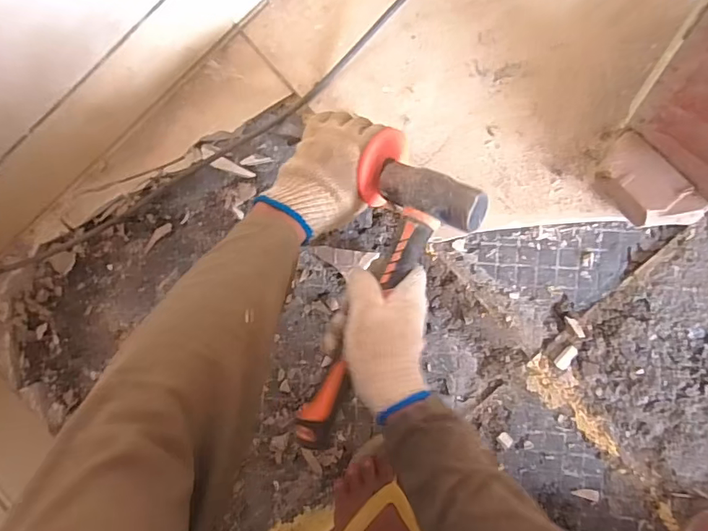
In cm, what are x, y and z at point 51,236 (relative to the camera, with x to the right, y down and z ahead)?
(-36.0, -3.3, 60.5)

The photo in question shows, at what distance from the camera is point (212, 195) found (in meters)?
0.59

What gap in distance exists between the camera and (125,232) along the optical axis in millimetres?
600

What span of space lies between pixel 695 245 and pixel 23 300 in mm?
788

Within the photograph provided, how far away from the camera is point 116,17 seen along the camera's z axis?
46.0cm

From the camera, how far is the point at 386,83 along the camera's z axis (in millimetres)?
552

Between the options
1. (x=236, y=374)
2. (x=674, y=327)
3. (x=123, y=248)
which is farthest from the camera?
(x=123, y=248)

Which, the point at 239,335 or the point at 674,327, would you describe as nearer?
the point at 239,335

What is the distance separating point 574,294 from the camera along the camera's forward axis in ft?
1.74

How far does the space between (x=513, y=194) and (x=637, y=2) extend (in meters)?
0.24

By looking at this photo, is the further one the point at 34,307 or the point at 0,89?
the point at 34,307

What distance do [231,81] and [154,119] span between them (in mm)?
103

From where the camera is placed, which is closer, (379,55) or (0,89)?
(0,89)

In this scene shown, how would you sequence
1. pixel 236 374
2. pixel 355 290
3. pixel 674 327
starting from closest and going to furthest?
pixel 236 374
pixel 355 290
pixel 674 327

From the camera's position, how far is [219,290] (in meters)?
0.36

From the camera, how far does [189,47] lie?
21.96 inches

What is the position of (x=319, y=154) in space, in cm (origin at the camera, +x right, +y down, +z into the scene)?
(-3.1, -10.3, 46.0)

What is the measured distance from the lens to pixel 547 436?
1.742ft

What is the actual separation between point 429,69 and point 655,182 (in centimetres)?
26.6

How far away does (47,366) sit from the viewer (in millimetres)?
611

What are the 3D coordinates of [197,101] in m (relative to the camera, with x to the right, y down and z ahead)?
(-0.177, -0.187, 0.577)

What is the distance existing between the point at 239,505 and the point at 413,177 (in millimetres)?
434

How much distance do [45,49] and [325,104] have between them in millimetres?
261
